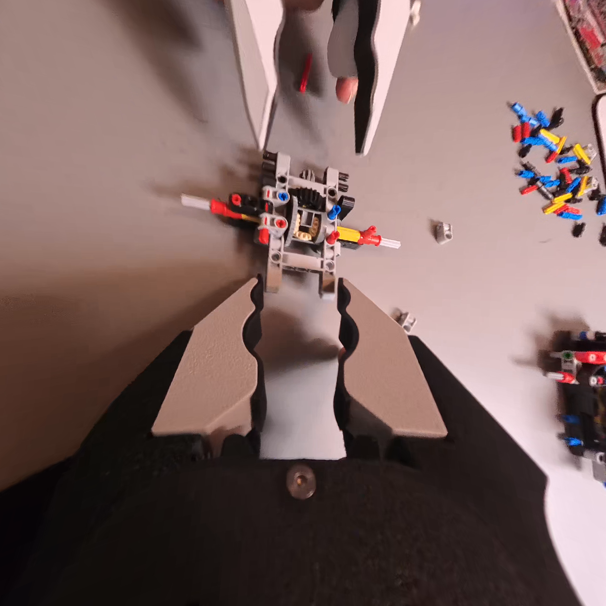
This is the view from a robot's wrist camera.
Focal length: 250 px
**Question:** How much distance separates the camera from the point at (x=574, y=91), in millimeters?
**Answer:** 269 mm.

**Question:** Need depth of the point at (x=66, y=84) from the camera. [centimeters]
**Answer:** 14.4 cm.

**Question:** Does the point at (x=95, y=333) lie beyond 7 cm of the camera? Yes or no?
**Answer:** Yes.

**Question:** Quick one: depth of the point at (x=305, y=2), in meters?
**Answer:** 0.161 m.

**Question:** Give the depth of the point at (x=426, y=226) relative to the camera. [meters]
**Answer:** 0.195 m.

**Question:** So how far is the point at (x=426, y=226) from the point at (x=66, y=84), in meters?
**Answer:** 0.243 m.

